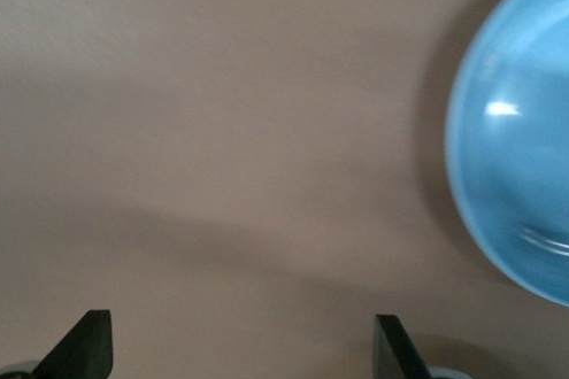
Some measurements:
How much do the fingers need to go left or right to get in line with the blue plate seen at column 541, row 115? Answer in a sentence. With respect to the gripper tips, the lateral displacement of the blue plate is 6.4 inches right.
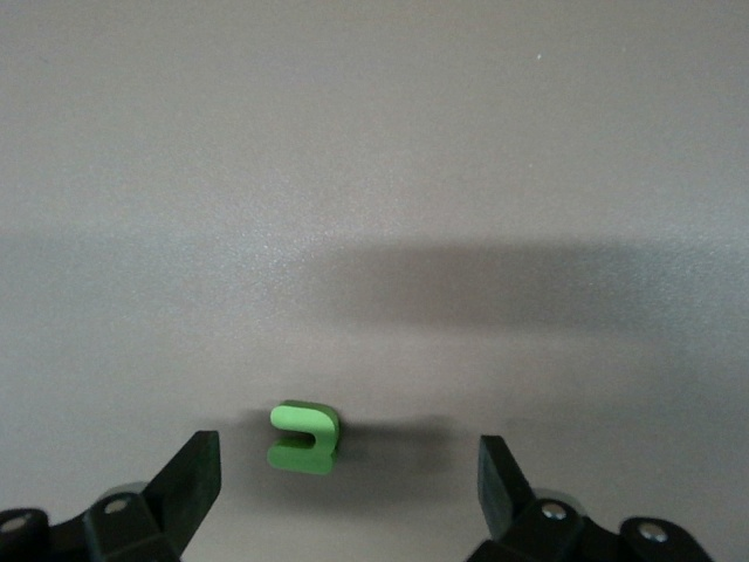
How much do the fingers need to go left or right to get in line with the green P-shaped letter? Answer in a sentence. With respect to the gripper tips, the lateral displacement of the green P-shaped letter is 0.5 inches left.
